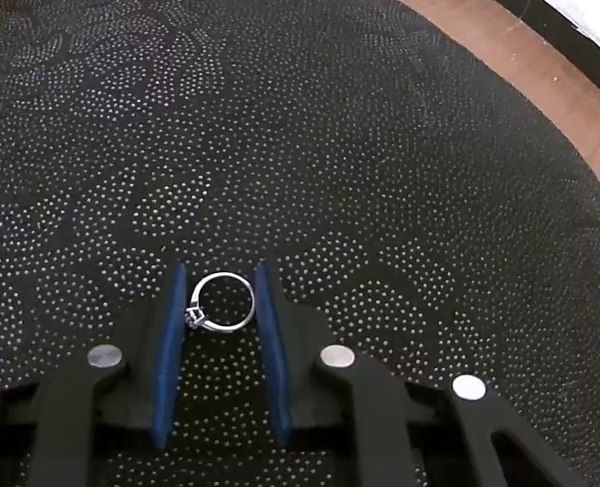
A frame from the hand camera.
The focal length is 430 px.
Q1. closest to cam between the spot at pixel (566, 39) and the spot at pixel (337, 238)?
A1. the spot at pixel (337, 238)

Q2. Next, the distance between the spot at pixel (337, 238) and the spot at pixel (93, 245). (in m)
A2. 0.080 metres

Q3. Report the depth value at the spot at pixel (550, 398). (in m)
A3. 0.131 metres

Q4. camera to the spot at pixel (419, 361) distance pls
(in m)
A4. 0.131 metres

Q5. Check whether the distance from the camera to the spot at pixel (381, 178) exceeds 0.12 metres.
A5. yes

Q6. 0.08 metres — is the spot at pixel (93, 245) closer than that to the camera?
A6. no

